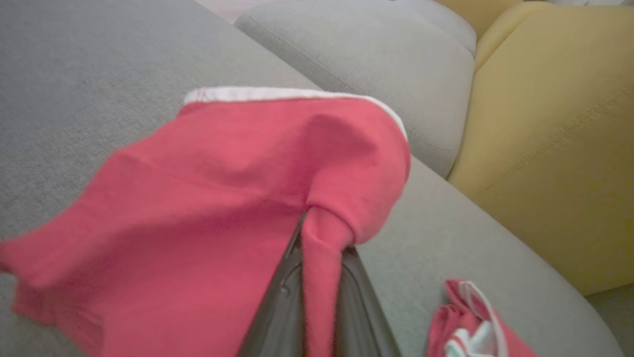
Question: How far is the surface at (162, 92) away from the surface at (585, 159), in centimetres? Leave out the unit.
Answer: 49.9

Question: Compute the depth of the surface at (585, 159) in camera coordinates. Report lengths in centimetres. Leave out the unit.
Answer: 30.7

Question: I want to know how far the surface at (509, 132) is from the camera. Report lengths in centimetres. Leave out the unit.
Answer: 40.5

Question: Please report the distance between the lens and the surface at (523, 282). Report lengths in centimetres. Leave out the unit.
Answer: 25.9

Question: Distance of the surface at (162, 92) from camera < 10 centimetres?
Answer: No

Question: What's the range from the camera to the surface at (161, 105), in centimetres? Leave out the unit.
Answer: 19.4

